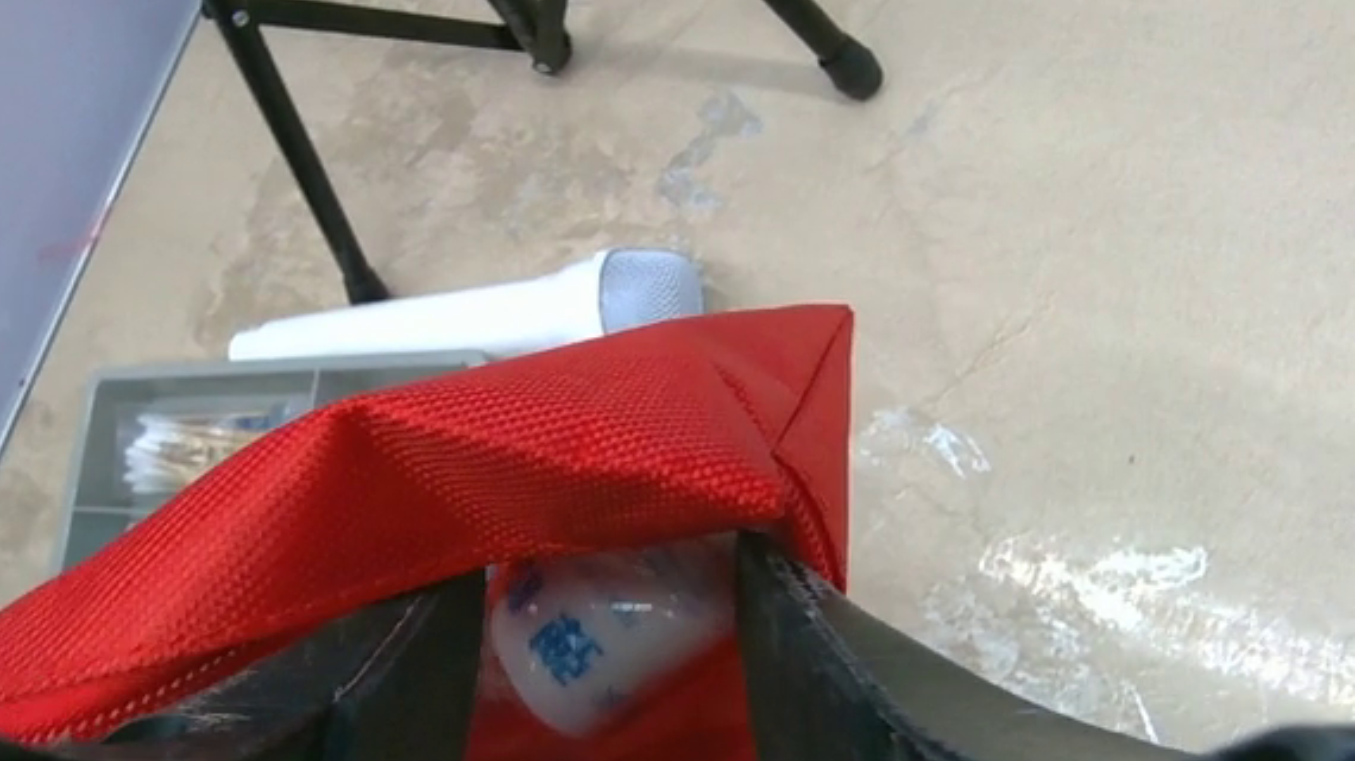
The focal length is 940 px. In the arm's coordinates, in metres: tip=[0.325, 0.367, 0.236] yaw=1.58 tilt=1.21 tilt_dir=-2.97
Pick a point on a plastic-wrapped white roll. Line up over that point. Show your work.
Plastic-wrapped white roll: pixel (612, 291)
Where the gripper would land: (604, 555)
Offset right in the image ≈ -0.067 m
Offset up in the image ≈ 0.133 m
Image right, in the arm's axes = (cos(yaw), sin(yaw)) = (cos(1.58), sin(1.58)) = (-0.009, 1.000)
Image up, in the arm's axes = (-sin(yaw), cos(yaw)) = (-1.000, -0.009)
Move = offset right × image right + offset up × image up = -0.067 × (-0.009, 1.000) + 0.133 × (-1.000, -0.009) = (-0.132, -0.068) m
Target = tip + move = (0.325, 0.367) + (-0.132, -0.068) = (0.193, 0.299) m
Length of the move = √((-0.132)² + (-0.068)²) = 0.148 m
Lined up to begin with (within 0.02 m)? 0.148 ≥ 0.02, so no
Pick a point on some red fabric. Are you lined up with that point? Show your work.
Red fabric: pixel (702, 426)
Where the gripper would land: (604, 555)
Offset right in the image ≈ 0.027 m
Offset up in the image ≈ 0.009 m
Image right, in the arm's axes = (cos(yaw), sin(yaw)) = (cos(1.58), sin(1.58)) = (-0.009, 1.000)
Image up, in the arm's axes = (-sin(yaw), cos(yaw)) = (-1.000, -0.009)
Move = offset right × image right + offset up × image up = 0.027 × (-0.009, 1.000) + 0.009 × (-1.000, -0.009) = (-0.009, 0.027) m
Target = tip + move = (0.325, 0.367) + (-0.009, 0.027) = (0.316, 0.394) m
Length of the move = √((-0.009)² + 0.027²) = 0.028 m
Lined up (within 0.02 m)? 0.028 ≥ 0.02, so no
